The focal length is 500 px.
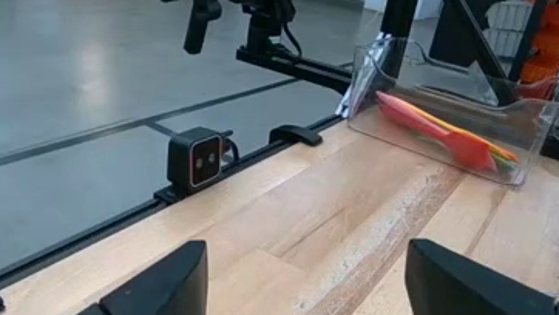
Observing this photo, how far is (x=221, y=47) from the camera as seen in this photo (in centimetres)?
442.8

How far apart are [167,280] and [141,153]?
8.062 ft

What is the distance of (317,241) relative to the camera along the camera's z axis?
418 mm

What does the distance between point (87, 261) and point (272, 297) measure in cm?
13.6

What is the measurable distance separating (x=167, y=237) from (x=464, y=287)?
1.104 ft

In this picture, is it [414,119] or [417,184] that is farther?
[414,119]

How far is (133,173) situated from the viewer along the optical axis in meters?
2.255

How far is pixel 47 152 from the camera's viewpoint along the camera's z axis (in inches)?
91.16

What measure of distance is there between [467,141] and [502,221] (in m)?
0.134

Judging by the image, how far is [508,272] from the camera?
0.419 m

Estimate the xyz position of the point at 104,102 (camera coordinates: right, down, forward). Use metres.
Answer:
(-1.054, -0.328, 2.942)

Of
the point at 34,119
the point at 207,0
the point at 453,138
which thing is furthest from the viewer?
the point at 34,119

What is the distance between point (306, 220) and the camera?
44.9 cm

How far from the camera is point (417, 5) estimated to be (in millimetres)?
773

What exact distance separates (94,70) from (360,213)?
3.361 m

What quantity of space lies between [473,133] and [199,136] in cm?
36.5

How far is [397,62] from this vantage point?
0.757 meters

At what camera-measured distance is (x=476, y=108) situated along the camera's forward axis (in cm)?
63.2

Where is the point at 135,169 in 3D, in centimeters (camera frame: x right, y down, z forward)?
(-67.5, 5.5, 228.7)

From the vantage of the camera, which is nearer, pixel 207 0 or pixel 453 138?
pixel 453 138

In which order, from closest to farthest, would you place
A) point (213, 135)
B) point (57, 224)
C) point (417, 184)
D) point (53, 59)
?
point (213, 135) → point (417, 184) → point (57, 224) → point (53, 59)

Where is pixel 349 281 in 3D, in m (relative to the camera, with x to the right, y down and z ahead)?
(0.053, 0.094, 0.375)

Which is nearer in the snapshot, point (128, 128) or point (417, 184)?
point (417, 184)
